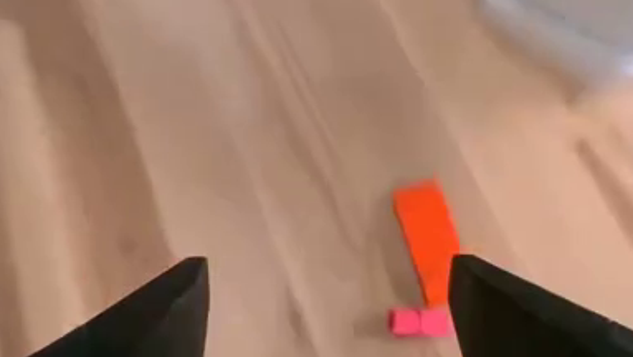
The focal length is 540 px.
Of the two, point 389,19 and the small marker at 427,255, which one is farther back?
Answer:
Point 389,19 is the more distant one.
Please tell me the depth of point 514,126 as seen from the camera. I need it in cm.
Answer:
Point 514,126 sits about 24.7 cm away.
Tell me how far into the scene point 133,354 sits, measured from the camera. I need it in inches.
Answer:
I'd estimate 2.5 in.
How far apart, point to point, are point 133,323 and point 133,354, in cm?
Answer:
Straight line: 0.9 cm.
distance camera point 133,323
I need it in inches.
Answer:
It's roughly 2.9 in from the lens.
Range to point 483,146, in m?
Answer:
Depth: 0.245 m.
